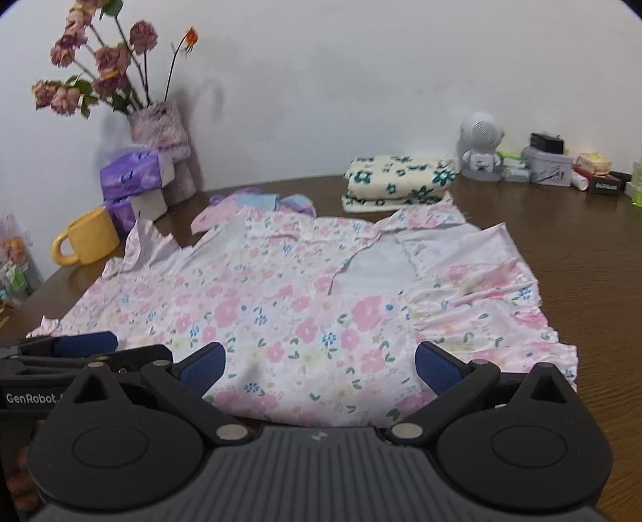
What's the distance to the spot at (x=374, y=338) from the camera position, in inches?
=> 8
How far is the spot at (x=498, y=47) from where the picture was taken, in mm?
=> 396
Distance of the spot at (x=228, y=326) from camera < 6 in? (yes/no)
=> No.
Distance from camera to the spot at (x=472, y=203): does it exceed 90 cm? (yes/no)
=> No.
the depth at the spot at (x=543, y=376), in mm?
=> 66
